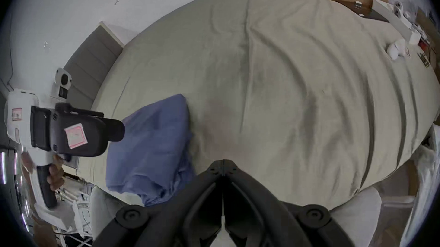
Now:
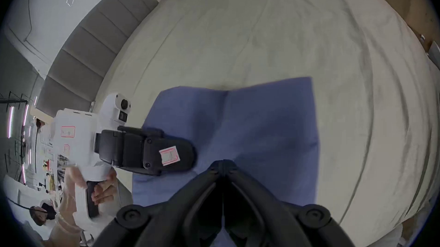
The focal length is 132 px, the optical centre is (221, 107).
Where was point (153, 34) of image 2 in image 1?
[119, 81]
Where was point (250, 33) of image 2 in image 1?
[170, 71]
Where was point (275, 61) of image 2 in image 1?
[180, 87]
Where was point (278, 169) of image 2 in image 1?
[178, 149]
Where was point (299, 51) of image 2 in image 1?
[194, 75]
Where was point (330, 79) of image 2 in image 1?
[211, 86]
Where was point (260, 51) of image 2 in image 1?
[173, 83]
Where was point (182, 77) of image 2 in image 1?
[135, 110]
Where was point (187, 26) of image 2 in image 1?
[139, 73]
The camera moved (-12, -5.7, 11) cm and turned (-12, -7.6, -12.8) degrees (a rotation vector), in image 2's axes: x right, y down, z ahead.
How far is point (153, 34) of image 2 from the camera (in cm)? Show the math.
Match in image 1: (119, 81)
Lens distortion: too large to triangulate
Depth ~ 42.1 cm
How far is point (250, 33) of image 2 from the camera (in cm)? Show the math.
Match in image 1: (170, 71)
Lens distortion: too large to triangulate
Depth ~ 22.1 cm
